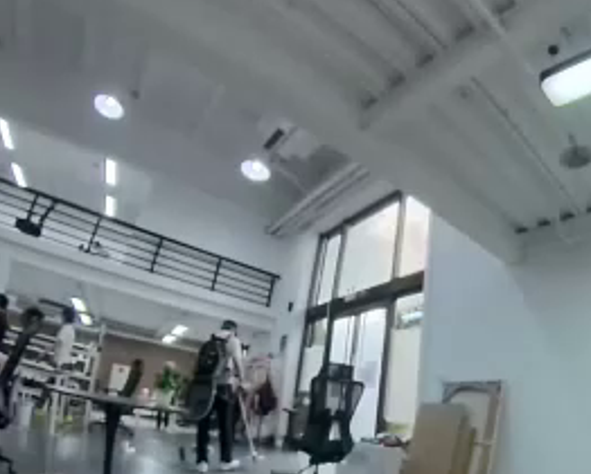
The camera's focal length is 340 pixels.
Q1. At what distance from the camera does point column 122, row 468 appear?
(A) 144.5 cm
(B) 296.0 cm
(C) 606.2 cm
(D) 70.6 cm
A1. B

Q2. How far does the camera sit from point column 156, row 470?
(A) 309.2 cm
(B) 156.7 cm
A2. A

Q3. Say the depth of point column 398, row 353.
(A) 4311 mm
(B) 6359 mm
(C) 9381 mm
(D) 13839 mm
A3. A

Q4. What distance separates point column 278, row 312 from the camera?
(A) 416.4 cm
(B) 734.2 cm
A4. B

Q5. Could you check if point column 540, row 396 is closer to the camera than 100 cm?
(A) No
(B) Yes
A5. A

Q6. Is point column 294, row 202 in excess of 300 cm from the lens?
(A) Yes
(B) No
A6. A

